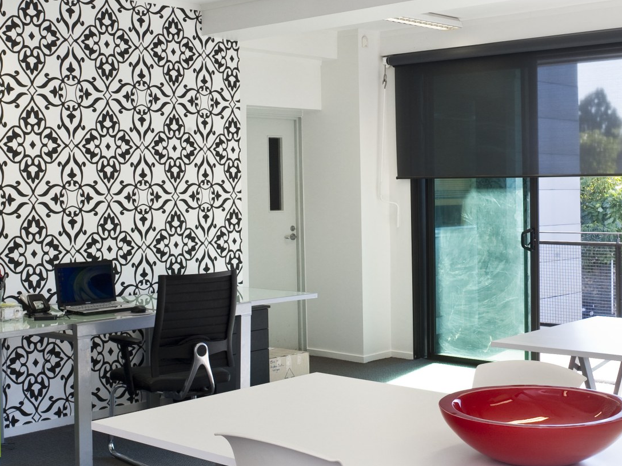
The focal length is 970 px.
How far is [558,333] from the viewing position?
4693 millimetres

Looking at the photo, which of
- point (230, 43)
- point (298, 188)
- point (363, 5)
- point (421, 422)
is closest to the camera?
point (421, 422)

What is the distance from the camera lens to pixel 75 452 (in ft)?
17.0

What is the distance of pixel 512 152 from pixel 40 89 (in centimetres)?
332

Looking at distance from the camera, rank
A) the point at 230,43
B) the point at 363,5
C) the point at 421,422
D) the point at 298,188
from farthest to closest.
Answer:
the point at 298,188
the point at 230,43
the point at 363,5
the point at 421,422

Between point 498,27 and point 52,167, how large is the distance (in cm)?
332

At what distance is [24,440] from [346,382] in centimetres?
281

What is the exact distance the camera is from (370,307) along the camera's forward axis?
772cm

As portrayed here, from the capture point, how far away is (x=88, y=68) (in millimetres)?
5957

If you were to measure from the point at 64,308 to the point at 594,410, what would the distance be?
3.58m

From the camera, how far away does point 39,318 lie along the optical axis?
5.18 meters

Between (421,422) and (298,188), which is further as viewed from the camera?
(298,188)

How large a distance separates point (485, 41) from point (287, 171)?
1939 mm

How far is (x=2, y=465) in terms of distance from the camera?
16.7 ft

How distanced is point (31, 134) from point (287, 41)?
2.32 m

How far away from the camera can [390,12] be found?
5.65 m

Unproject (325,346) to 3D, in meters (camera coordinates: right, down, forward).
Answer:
(0.12, 0.94, 7.97)

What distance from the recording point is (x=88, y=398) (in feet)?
16.5

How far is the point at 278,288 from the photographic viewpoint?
8021 millimetres

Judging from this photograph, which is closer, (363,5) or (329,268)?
(363,5)

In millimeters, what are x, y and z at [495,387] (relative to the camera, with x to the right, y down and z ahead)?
(527, 441, 2729)

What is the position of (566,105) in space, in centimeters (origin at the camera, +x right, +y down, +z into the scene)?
(178, -88, 672)

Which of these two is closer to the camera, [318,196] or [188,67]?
[188,67]
